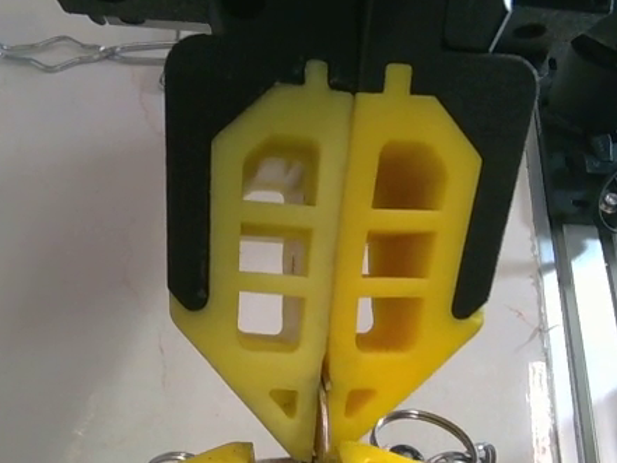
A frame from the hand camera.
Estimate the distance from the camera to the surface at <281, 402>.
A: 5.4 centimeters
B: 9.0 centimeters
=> B
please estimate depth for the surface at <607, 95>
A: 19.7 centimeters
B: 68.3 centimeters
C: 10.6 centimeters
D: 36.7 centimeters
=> D
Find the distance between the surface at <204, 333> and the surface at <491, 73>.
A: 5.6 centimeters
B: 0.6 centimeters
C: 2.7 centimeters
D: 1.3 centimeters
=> A
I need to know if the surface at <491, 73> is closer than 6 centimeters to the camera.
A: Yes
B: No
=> B
